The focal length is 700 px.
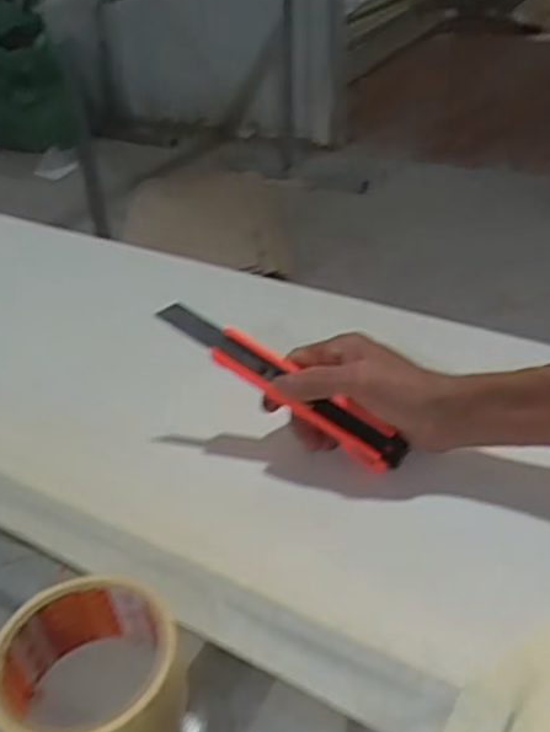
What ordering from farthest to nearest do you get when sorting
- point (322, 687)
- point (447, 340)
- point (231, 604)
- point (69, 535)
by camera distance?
point (447, 340), point (69, 535), point (231, 604), point (322, 687)

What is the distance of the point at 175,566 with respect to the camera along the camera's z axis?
0.41 m

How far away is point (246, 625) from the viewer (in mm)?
375

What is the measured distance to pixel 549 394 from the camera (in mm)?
416

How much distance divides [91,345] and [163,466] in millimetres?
388

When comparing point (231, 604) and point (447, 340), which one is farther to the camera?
point (447, 340)

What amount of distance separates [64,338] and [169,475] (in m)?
0.43

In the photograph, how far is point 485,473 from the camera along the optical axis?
0.47 meters

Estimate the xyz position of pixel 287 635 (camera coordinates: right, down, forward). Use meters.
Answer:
(0.007, 0.143, 0.370)

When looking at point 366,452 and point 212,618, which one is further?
point 366,452

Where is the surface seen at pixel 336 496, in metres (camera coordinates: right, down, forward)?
(0.041, 0.087, 0.464)

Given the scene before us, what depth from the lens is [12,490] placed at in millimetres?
475

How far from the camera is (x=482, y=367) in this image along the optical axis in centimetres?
64.1

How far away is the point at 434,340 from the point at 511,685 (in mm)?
356

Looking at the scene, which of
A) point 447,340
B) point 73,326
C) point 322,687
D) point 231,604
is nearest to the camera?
point 322,687

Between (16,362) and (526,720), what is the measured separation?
0.76 metres

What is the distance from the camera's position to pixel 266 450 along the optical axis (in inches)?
19.70

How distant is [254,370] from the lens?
0.47 metres

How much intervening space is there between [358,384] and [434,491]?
0.09 meters

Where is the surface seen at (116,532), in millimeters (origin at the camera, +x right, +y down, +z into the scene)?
(-100, 104, 441)

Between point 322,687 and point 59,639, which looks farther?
point 59,639

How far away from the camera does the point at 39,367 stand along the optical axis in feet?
2.93

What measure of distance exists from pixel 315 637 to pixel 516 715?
10.4 cm
